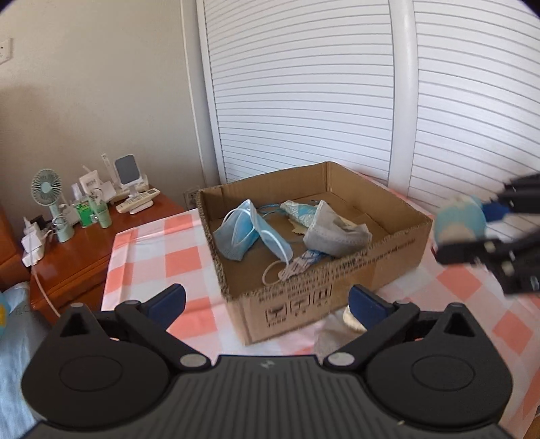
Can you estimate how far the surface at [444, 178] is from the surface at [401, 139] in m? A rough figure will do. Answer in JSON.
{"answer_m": 0.12}
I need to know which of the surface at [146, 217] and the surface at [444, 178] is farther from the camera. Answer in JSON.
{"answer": "surface at [146, 217]"}
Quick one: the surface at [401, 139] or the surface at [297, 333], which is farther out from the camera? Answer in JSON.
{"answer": "surface at [401, 139]"}
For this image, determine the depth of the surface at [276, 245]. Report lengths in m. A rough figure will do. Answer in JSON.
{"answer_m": 0.30}
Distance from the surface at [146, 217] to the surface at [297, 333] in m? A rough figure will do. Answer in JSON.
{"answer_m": 0.50}
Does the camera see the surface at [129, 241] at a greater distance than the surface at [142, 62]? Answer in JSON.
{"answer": false}
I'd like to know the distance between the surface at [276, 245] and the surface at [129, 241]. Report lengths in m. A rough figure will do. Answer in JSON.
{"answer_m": 0.28}
